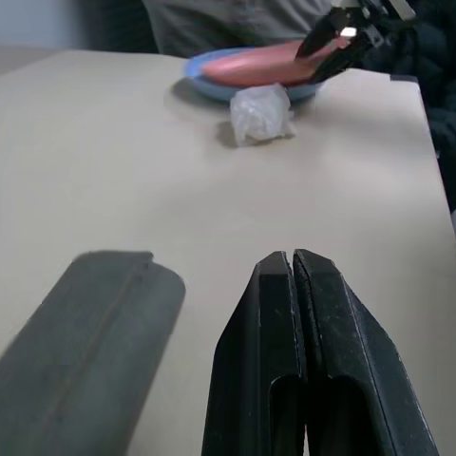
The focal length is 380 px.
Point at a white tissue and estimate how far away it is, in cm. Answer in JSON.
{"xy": [261, 116], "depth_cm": 34.9}
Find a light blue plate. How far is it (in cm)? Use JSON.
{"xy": [204, 85], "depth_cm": 43.1}
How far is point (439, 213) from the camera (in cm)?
27.7
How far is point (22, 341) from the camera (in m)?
0.152
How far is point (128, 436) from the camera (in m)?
0.144
